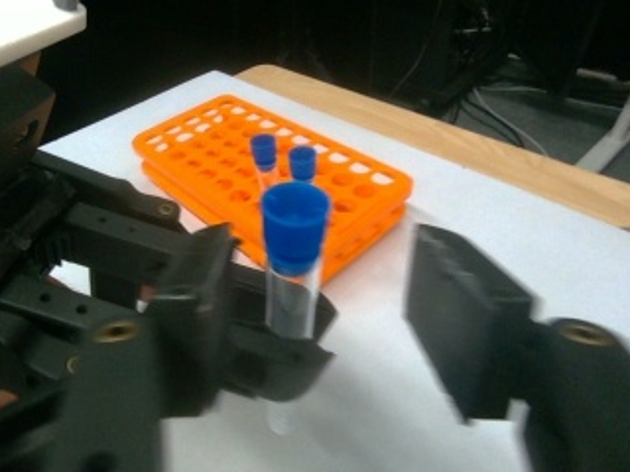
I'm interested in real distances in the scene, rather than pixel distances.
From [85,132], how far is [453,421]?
0.50 m

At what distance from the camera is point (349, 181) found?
34.1 centimetres

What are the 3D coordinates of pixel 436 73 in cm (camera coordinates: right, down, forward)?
(43.0, -58.5, 157.7)

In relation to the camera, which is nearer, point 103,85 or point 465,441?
point 465,441

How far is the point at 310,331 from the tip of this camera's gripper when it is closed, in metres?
0.03

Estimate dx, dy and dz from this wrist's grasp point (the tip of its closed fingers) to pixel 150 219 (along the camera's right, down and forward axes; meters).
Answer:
(-0.055, -0.012, 0.028)

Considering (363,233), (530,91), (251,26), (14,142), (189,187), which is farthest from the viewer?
(530,91)

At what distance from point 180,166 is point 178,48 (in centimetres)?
102.3

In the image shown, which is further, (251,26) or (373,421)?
(251,26)

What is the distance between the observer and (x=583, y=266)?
0.33m

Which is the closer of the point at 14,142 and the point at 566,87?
the point at 14,142

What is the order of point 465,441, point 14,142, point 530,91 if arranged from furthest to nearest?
point 530,91
point 465,441
point 14,142

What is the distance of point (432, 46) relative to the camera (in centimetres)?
149.1

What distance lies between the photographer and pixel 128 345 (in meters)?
0.06

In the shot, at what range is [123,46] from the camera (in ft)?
3.43

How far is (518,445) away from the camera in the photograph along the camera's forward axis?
0.24 m

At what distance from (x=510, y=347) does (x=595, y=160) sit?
5.357 ft

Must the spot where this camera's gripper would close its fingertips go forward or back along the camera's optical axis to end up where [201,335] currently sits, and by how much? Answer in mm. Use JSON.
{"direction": "back", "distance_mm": 41}

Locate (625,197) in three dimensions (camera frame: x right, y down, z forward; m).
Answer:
(0.284, -0.036, 0.418)

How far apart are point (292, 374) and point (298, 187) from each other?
0.171 feet

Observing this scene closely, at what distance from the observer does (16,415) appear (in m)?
0.06

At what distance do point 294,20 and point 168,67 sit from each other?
0.57 m

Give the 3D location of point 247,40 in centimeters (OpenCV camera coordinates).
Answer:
(-24.1, -68.9, 148.4)

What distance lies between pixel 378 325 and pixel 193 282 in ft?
0.78

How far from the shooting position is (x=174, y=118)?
0.42 meters

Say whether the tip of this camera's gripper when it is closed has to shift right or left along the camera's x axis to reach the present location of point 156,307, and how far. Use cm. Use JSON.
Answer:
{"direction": "left", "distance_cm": 2.6}

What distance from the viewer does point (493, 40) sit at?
71.42 inches
